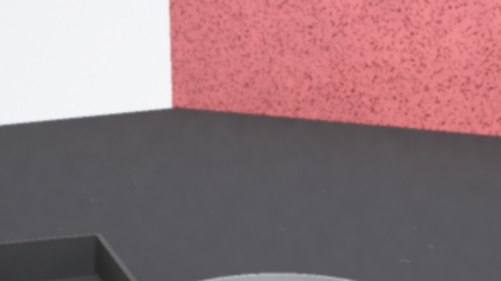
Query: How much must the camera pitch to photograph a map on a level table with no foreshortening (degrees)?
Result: 82
